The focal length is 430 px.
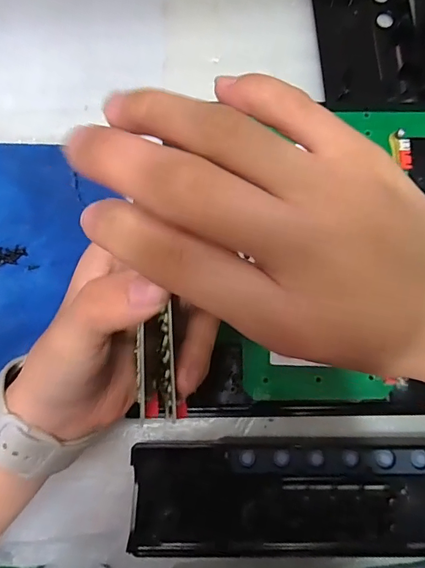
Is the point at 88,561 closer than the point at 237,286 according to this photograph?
No

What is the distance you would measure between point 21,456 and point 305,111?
19.2cm

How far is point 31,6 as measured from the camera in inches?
12.33

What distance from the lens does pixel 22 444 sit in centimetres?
20.8

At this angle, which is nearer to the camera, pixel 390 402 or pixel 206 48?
pixel 390 402

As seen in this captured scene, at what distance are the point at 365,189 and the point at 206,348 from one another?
0.104 m

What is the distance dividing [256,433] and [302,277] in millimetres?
191

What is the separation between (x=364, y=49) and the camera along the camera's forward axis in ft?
0.998

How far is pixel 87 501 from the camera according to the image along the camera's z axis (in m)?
0.286

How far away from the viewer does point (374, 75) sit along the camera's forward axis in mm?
300

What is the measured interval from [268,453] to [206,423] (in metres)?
0.043

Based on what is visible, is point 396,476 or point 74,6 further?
point 74,6

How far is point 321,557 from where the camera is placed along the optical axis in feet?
0.926

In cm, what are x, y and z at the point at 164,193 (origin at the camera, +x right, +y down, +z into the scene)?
(-1.2, -2.3, 10.7)

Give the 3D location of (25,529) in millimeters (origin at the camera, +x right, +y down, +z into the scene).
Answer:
(-113, 148, 286)

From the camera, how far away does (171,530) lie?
277mm

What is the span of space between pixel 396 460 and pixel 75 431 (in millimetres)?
195

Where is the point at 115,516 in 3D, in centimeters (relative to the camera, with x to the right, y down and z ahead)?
(-5.8, 14.1, 28.5)

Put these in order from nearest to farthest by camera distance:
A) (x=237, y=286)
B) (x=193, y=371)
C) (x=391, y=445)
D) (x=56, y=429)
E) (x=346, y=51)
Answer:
(x=237, y=286) → (x=193, y=371) → (x=56, y=429) → (x=391, y=445) → (x=346, y=51)

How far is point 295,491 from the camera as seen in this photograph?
28.4cm

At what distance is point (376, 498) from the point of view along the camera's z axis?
279mm

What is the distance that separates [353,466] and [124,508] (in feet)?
0.476

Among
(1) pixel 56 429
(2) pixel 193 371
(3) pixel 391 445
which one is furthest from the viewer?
(3) pixel 391 445
